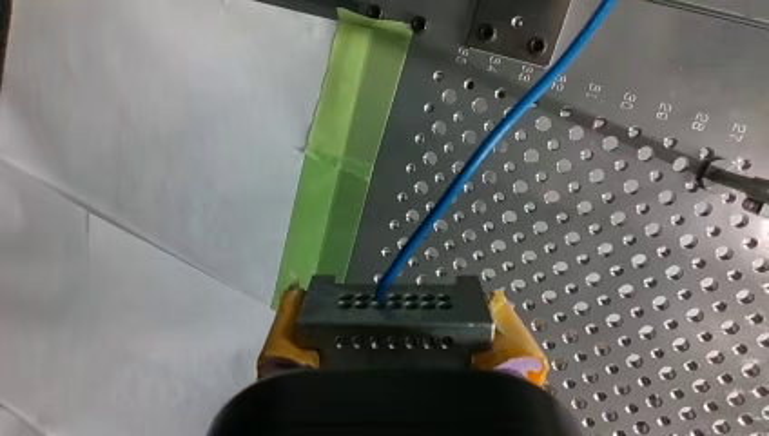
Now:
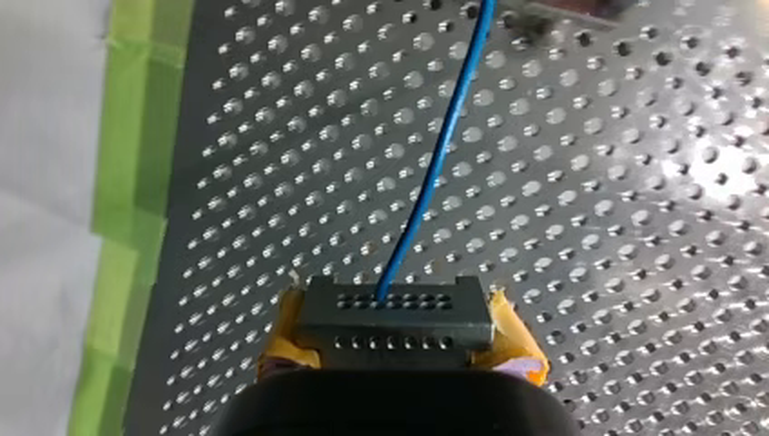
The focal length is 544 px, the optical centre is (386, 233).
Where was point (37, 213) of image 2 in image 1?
[224, 288]
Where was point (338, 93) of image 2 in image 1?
[509, 212]
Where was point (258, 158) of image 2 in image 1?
[429, 261]
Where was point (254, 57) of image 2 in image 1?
[435, 175]
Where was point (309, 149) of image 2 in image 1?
[476, 257]
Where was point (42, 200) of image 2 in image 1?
[230, 278]
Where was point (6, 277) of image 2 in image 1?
[188, 339]
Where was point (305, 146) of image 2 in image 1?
[473, 254]
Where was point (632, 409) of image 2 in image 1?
out of view
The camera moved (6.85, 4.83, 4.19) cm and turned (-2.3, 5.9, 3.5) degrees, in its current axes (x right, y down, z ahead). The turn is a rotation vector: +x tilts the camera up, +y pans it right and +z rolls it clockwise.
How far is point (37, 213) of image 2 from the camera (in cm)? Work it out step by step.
Same point in image 1: (224, 288)
Lens distortion: small
Corrected for the turn = (224, 288) rotated by (2.3, -5.9, -3.5) degrees = (165, 279)
Shift in x = 165 - 37 = 128 px
Pixels from centre = 165 - 386 = -221 px
Depth = (focal length * move right - pixels from centre * move ahead) / shift = (544 * 6.85 - (-221) * 4.19) / 128 = (3726.4 - (-925.99)) / 128 = 4652.39 / 128 = 36.3 cm
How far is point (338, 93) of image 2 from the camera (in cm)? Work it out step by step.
Same point in image 1: (509, 212)
Lens distortion: small
Corrected for the turn = (509, 212) rotated by (2.3, -5.9, -3.5) degrees = (449, 185)
Shift in x = 449 - 338 = 111 px
Pixels from centre = 449 - 386 = 63 px
Depth = (focal length * move right - pixels from centre * move ahead) / shift = (544 * 6.85 - 63 * 4.19) / 111 = (3726.4 - 263.97) / 111 = 3462.43 / 111 = 31.2 cm
